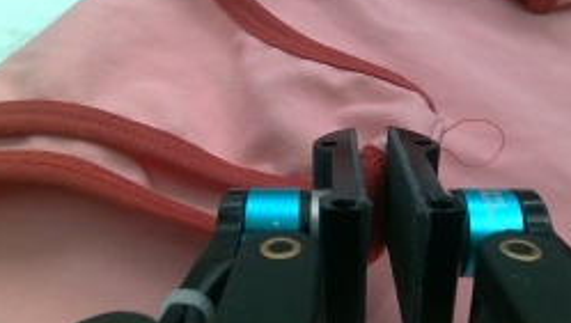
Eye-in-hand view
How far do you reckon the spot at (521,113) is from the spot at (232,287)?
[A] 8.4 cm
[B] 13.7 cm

[B] 13.7 cm

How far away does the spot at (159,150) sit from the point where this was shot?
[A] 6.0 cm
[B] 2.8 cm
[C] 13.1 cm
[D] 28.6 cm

[C] 13.1 cm

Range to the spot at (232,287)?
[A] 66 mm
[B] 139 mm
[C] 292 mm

[A] 66 mm

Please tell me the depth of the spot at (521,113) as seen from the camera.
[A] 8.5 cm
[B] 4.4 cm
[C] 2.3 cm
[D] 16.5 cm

[D] 16.5 cm

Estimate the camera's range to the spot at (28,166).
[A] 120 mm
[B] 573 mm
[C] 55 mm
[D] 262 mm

[A] 120 mm

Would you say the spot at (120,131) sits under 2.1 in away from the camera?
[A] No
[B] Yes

[A] No

